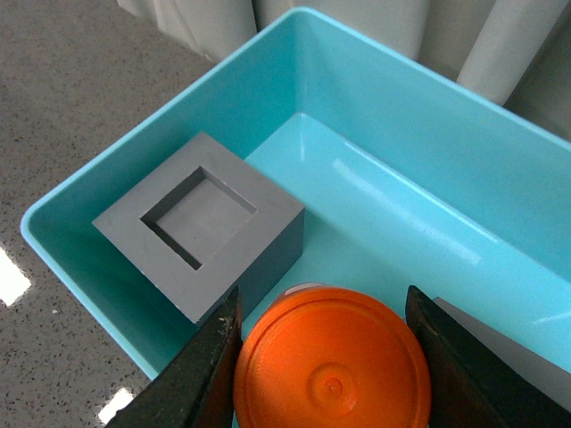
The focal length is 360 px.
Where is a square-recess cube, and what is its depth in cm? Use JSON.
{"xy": [205, 226], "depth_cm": 22.2}
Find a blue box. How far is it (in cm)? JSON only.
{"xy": [429, 187], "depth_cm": 30.5}
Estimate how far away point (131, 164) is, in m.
0.224
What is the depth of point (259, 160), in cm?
33.0
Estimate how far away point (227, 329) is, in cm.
7.9
